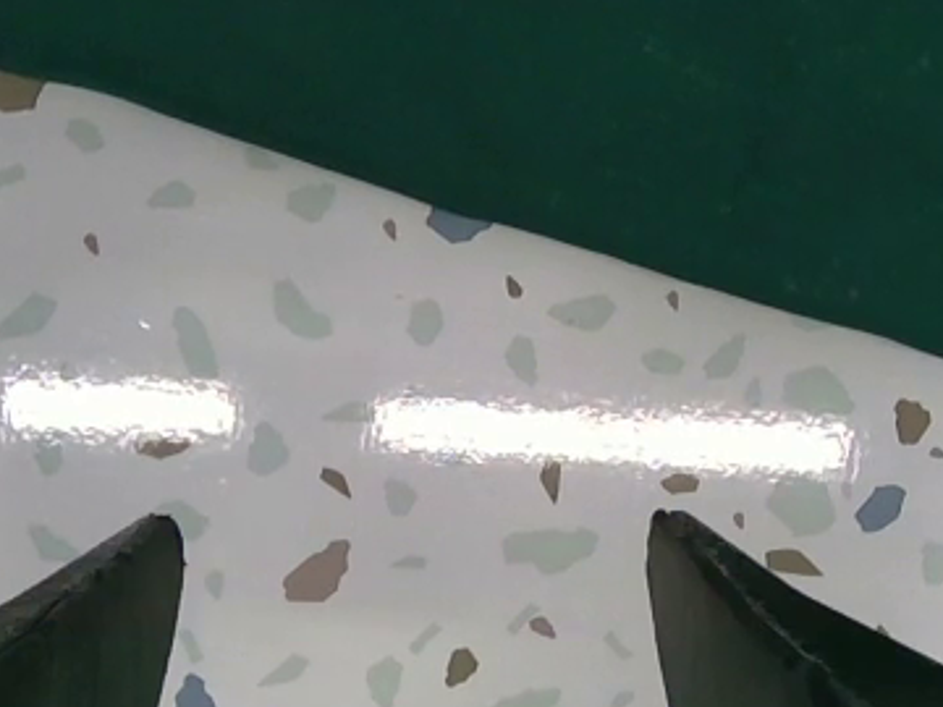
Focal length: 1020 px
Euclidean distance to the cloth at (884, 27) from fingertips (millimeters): 179
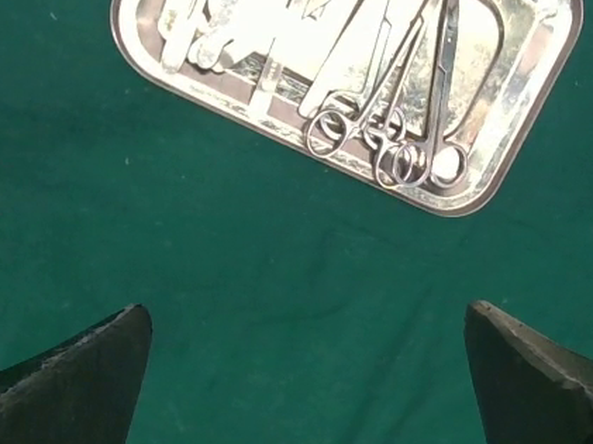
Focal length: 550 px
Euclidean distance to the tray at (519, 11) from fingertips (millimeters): 265
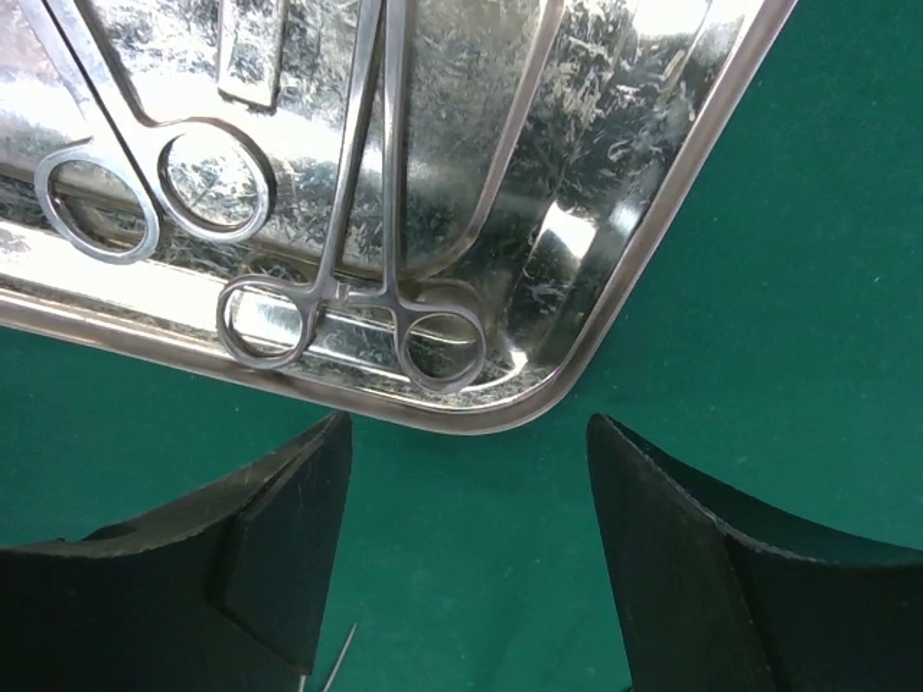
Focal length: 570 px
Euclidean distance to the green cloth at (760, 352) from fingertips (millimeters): 84
